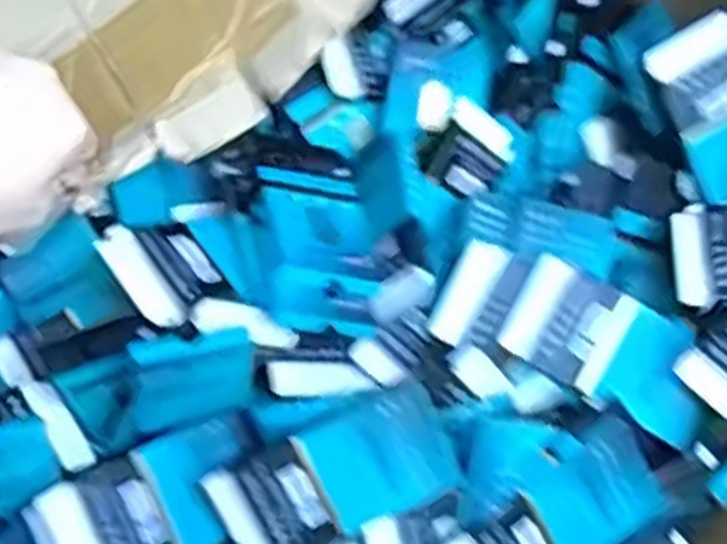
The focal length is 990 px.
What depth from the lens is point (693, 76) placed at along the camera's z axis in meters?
0.714

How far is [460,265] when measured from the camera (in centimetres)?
68.8

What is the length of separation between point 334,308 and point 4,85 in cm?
30.5

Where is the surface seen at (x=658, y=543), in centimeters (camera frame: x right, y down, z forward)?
(20.0, 18.4, 64.3)

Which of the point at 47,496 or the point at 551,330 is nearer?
the point at 47,496

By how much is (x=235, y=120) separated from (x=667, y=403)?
15.10 inches

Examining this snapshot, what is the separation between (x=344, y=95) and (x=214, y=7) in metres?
0.300

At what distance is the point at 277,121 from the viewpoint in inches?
31.91

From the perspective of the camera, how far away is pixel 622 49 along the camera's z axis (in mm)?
758

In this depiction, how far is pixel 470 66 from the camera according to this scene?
839 mm

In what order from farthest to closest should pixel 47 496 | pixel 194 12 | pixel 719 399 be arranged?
1. pixel 719 399
2. pixel 47 496
3. pixel 194 12

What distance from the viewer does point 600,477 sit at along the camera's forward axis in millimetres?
652

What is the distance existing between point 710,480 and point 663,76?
0.295 metres

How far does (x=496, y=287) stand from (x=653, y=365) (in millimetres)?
127

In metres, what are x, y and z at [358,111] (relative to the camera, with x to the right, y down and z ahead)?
(-0.003, -0.129, 0.814)

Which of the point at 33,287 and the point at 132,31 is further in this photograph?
the point at 33,287

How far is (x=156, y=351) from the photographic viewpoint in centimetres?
64.2

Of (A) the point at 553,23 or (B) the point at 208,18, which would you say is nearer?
(B) the point at 208,18

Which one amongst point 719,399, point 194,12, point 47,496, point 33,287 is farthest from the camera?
point 33,287

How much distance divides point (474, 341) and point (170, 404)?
21.1cm

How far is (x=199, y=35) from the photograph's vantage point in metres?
0.510

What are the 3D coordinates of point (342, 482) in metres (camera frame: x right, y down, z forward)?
(-0.013, 0.139, 0.644)

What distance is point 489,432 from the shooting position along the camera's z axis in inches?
25.96
